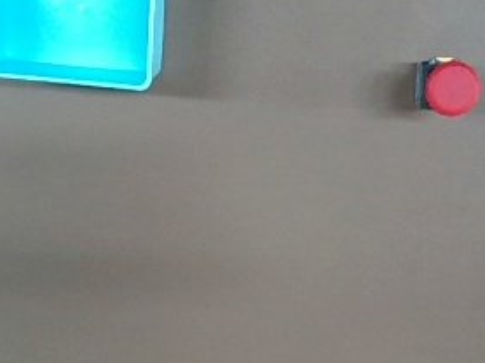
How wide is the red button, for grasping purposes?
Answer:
38 millimeters
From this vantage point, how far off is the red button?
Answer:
473 millimeters
